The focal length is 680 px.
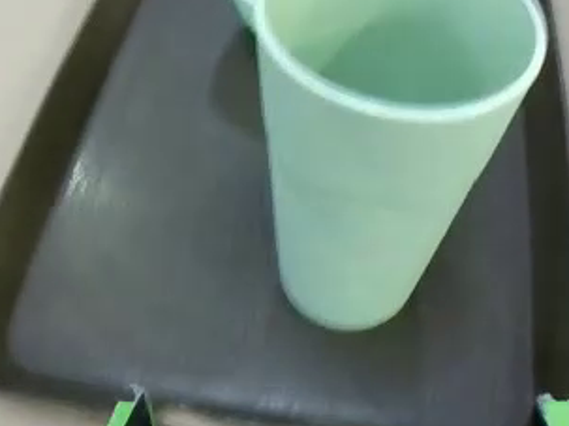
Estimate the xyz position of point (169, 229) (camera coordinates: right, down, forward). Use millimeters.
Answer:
(-57, 8, 336)

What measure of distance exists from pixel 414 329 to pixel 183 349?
0.106 metres

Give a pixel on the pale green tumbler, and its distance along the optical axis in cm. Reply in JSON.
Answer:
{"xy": [382, 151], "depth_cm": 18.1}

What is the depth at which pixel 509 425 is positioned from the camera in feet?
0.913

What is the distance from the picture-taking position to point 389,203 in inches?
8.04

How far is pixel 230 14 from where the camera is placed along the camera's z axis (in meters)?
0.423

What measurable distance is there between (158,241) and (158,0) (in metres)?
0.184

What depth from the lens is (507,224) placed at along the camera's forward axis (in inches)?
13.23

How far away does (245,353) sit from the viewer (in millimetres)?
300

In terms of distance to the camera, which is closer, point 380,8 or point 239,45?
point 380,8

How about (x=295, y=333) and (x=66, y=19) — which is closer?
(x=295, y=333)

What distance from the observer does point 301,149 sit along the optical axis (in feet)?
0.656

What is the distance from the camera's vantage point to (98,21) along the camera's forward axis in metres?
0.398

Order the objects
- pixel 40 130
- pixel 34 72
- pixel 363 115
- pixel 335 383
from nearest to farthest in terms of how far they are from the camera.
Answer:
pixel 363 115 → pixel 335 383 → pixel 40 130 → pixel 34 72

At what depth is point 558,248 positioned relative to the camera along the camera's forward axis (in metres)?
0.319

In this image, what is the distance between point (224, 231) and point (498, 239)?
137 millimetres

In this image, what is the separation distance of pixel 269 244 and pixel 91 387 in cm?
10.9

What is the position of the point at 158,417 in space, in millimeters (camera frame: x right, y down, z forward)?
(-56, 89, 286)
